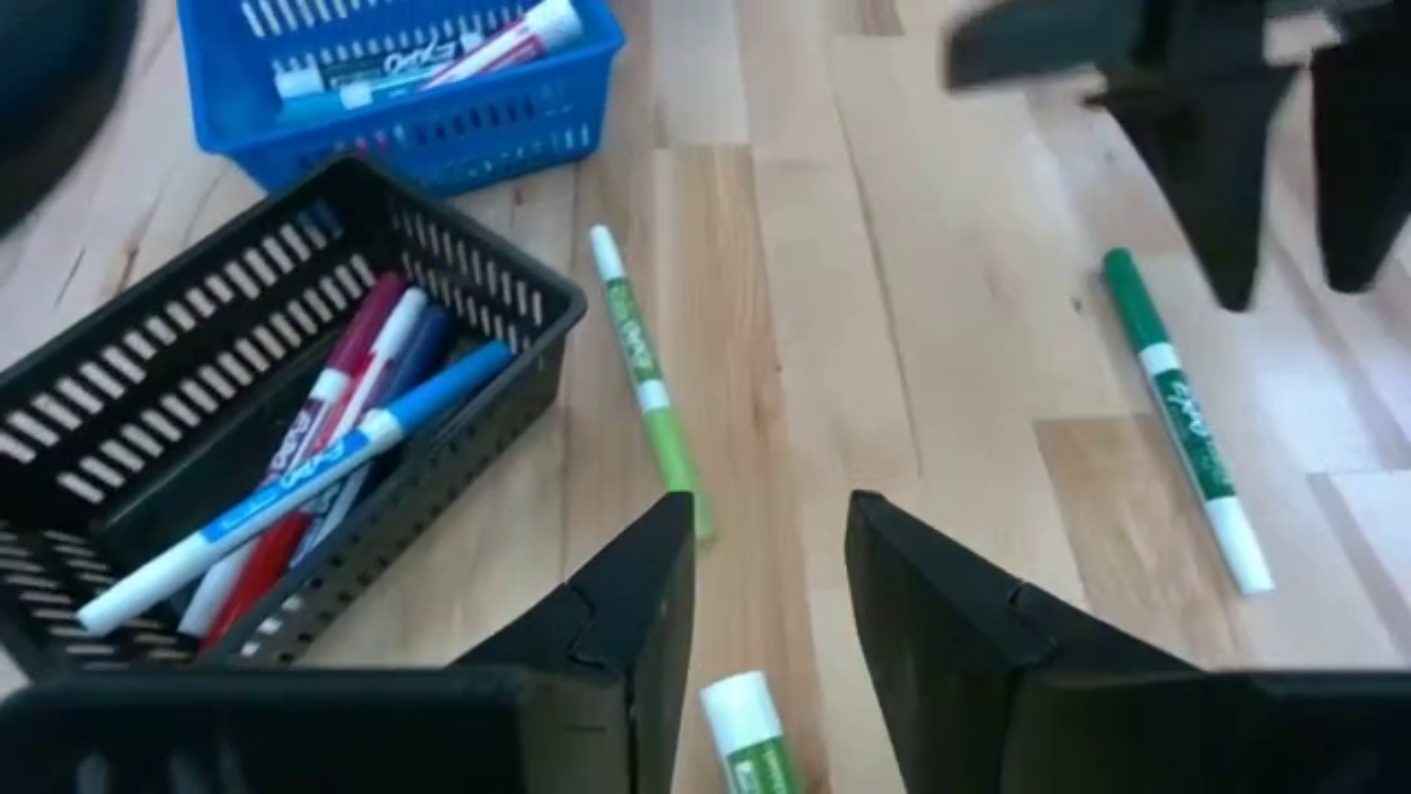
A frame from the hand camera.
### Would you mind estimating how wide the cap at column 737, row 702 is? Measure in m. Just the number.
0.018

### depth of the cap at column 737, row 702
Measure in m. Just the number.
0.191

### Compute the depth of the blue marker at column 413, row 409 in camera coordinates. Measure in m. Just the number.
0.226

